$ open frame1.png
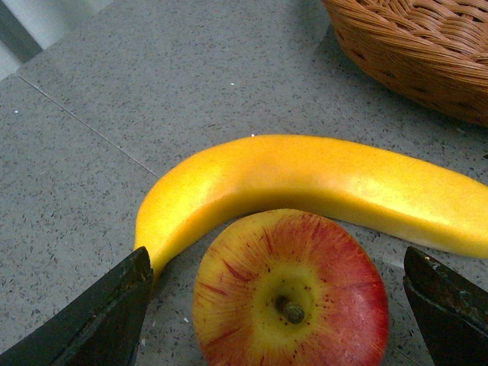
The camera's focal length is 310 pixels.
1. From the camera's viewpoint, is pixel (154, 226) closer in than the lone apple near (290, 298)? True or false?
False.
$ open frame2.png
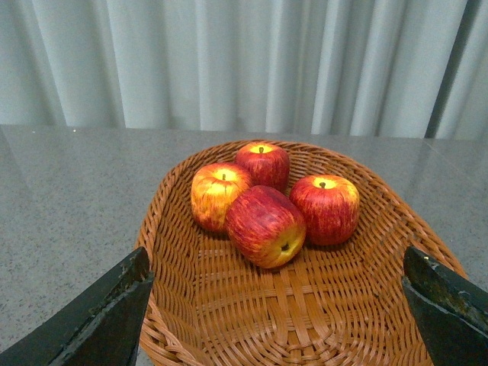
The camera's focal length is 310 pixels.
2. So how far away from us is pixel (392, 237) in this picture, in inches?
11 inches.
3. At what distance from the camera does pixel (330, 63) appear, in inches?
23 inches.
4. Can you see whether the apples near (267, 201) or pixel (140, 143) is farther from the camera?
Pixel (140, 143).
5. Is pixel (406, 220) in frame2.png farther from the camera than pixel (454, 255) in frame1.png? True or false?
True.
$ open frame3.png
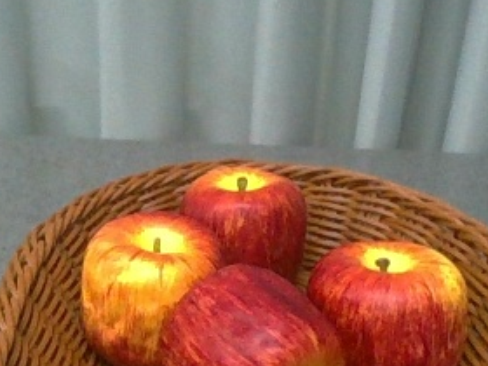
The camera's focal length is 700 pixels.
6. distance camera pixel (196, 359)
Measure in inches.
10 inches.
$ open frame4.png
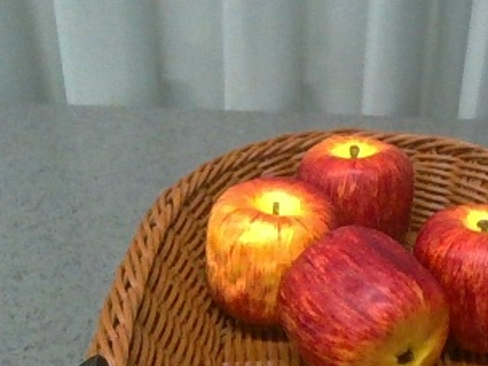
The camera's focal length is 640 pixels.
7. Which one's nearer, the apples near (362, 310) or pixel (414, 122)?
The apples near (362, 310).
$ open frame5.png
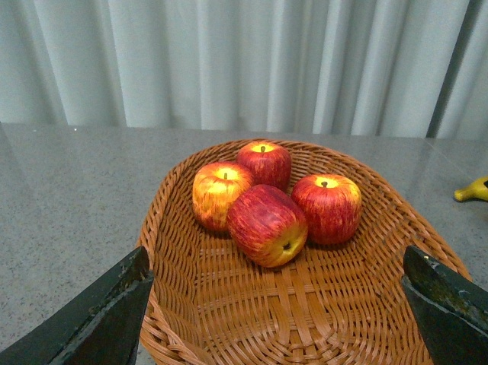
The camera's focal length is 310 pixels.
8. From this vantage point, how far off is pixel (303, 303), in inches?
10 inches.
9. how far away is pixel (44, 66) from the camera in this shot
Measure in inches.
25 inches.
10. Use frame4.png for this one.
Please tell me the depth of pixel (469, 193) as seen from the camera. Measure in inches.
15 inches.
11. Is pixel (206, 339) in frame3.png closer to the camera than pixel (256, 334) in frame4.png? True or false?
True.
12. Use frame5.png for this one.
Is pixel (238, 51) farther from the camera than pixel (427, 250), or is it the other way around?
Pixel (238, 51).
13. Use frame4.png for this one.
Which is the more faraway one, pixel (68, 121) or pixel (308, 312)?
Pixel (68, 121).
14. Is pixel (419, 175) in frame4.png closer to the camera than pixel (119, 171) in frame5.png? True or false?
True.
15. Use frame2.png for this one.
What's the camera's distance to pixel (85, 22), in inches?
23 inches.
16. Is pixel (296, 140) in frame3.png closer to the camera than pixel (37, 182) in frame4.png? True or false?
False.
